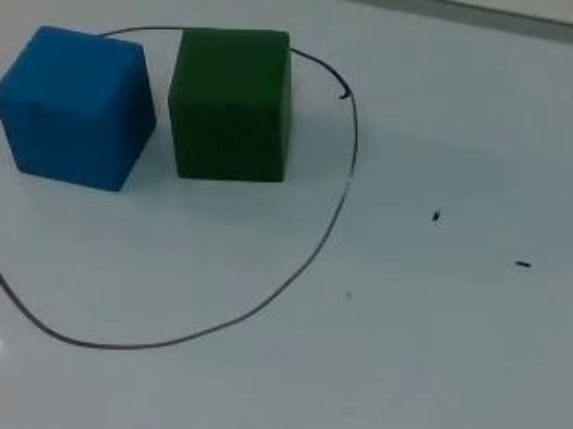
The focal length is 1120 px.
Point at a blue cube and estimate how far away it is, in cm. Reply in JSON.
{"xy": [78, 105], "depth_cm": 47.5}
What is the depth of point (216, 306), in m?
0.47
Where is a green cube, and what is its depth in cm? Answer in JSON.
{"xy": [231, 105], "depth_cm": 47.4}
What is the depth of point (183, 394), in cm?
43.8
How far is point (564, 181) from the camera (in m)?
0.52
